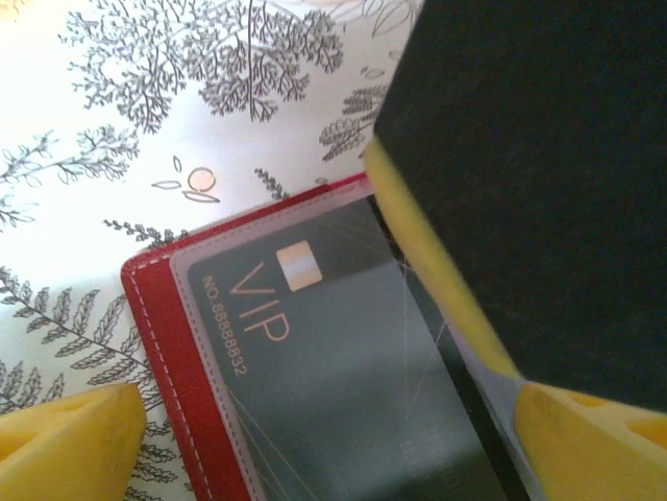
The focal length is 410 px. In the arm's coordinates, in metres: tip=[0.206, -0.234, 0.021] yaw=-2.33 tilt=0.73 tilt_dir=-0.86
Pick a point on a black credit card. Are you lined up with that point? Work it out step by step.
Black credit card: pixel (313, 355)
Where the gripper would land if it went straight down: (344, 399)
Gap right in the image: about -0.007 m
Gap up in the image: about 0.010 m
Image right, in the arm's axes = (cos(yaw), sin(yaw)) = (cos(-2.33), sin(-2.33)) = (-0.688, -0.725)
Image up, in the arm's axes = (-sin(yaw), cos(yaw)) = (0.725, -0.688)
Move = gap right * image right + gap up * image up = -0.007 * (-0.688, -0.725) + 0.010 * (0.725, -0.688) = (0.012, -0.002) m
Goal = tip + move = (0.206, -0.234) + (0.012, -0.002) = (0.218, -0.236) m
Distance to move = sqrt(0.012^2 + (-0.002)^2) = 0.012 m
Lined up (within 0.02 m)? 0.012 < 0.02, so yes
